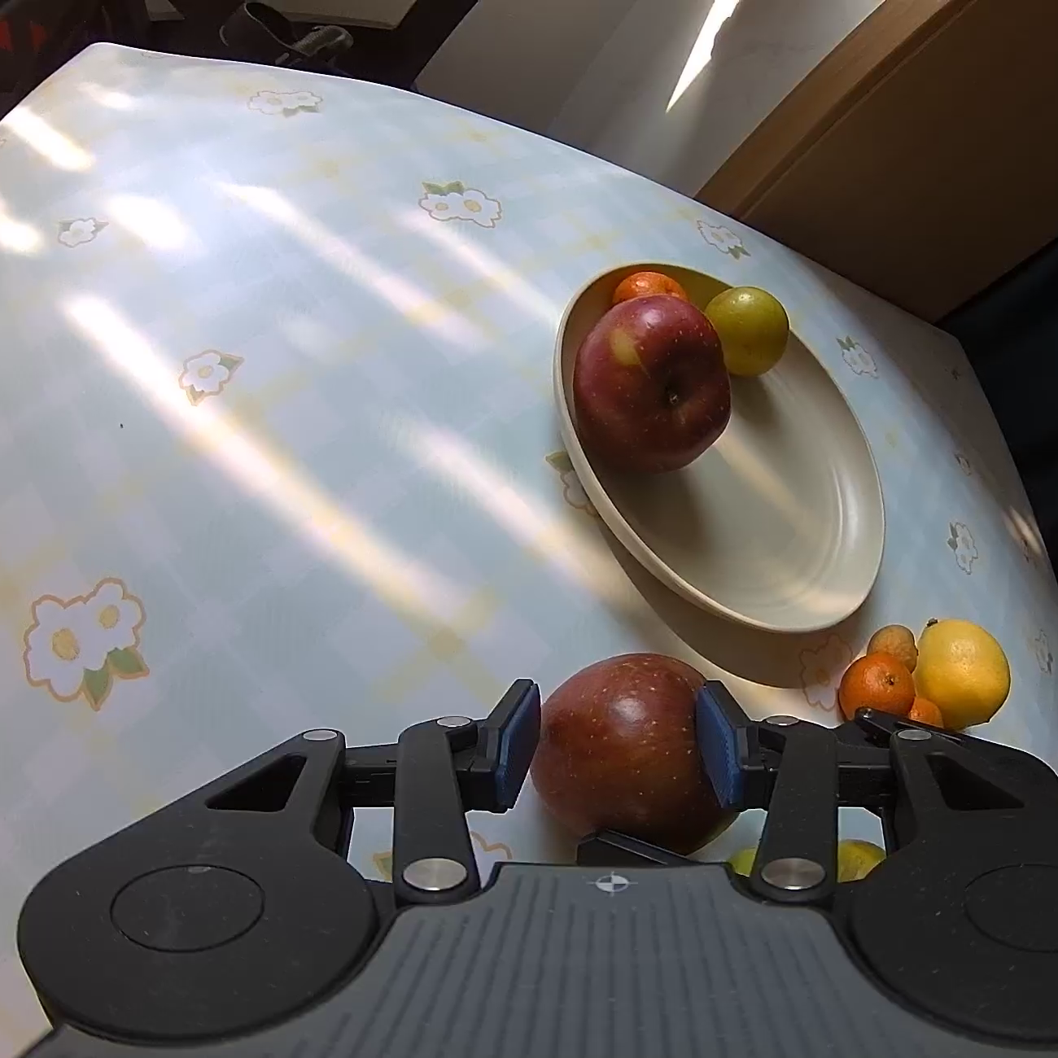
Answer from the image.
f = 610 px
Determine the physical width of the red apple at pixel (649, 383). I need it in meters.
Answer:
0.057 meters
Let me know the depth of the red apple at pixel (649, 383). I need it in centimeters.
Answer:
20.3 centimeters
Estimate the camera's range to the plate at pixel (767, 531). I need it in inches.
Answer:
11.2 inches
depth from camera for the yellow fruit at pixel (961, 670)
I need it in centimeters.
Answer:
27.4 centimeters
